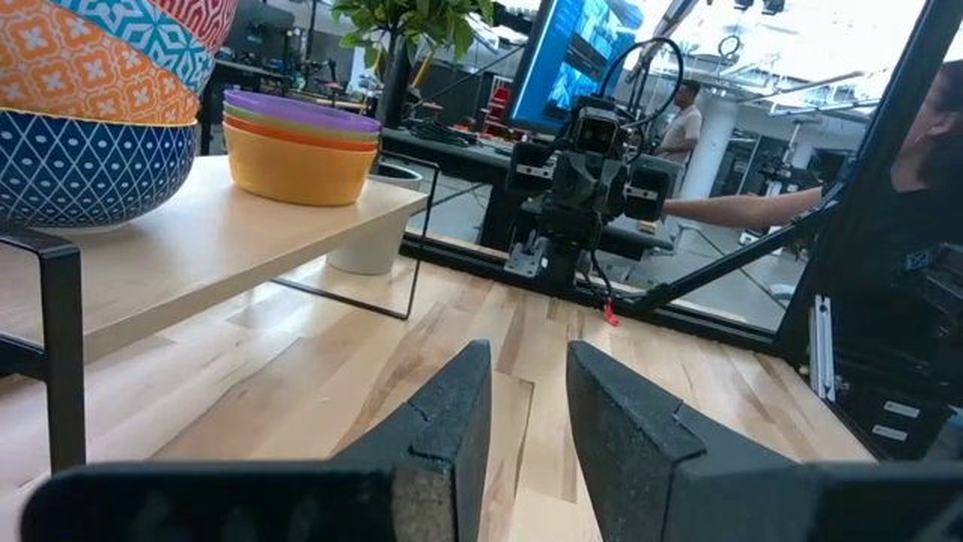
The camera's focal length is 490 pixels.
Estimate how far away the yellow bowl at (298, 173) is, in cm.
35.6
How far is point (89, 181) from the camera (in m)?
0.199
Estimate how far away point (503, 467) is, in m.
0.365
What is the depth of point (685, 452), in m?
0.060
